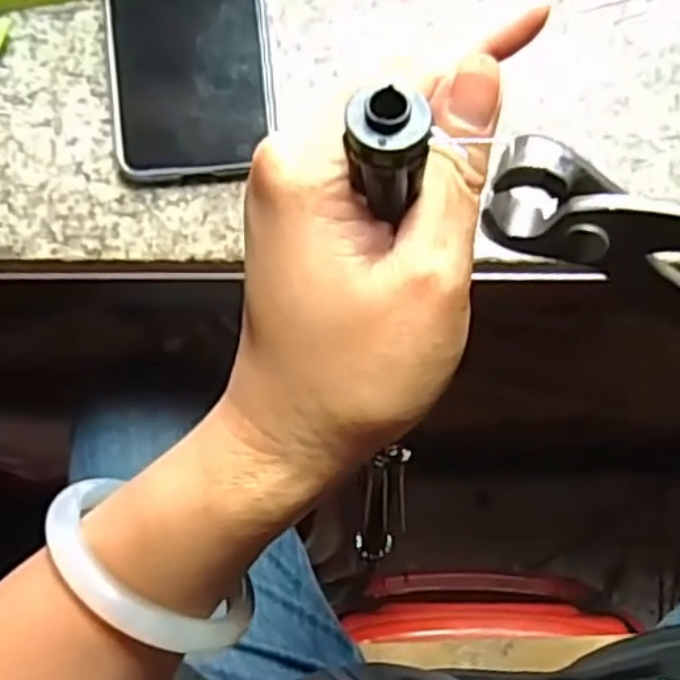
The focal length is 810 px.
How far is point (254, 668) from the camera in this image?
46.6cm

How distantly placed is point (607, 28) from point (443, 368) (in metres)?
0.291

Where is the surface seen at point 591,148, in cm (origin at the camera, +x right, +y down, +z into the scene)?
(12.5, -9.3, 39.4)

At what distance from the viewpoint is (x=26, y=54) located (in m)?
0.442

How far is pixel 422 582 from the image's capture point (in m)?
0.933

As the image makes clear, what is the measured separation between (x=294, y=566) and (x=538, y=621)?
247 mm

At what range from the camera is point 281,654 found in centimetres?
47.4

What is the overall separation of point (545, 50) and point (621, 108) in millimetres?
49

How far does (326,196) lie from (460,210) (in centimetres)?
3.2

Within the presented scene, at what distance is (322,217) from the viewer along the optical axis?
0.193 metres

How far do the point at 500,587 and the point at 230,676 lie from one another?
523 mm

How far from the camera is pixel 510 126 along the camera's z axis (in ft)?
1.323

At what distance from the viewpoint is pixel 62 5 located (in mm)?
450

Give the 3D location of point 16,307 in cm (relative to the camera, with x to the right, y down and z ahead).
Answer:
(-30.5, -2.7, 82.4)

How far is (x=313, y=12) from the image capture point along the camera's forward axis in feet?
1.421

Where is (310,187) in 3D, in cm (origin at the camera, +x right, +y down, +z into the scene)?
(-0.6, -3.5, 19.4)

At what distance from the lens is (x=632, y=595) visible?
1.040 meters
